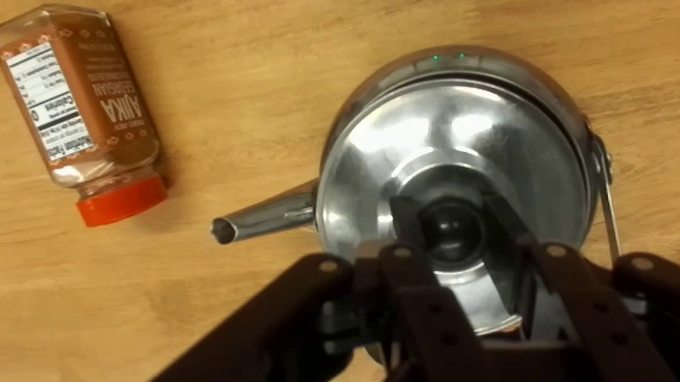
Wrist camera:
Depth reading at the spout at (266, 213), in millimetres? Answer: 220 mm.
Is the distance from the camera to the lid at (540, 167) smaller than the distance from the camera to pixel (196, 114)? (Y/N) Answer: Y.
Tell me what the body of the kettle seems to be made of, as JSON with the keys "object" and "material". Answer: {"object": "kettle", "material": "metal"}
Find the distance between the dark round knob at (452, 229) and the camera. Use millimetres. Answer: 163 mm.
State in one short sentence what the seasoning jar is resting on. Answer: The seasoning jar is resting on a wood-grain surface.
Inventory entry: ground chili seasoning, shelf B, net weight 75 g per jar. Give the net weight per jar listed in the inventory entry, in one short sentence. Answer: The listed net weight is 75 g per jar.
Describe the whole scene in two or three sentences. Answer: A shiny kettle with a black knob sits beside a jar of reddish-brown seasoning with a red cap. Both are on a light wood-grain surface, seen from above. Dark gripper fingers reach in from the bottom of the view, over the kettle.
Tell me how far it is between the spout at (266, 213) and the lid at (540, 167). Use millimetres. Answer: 113 mm.
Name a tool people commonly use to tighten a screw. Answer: A screwdriver
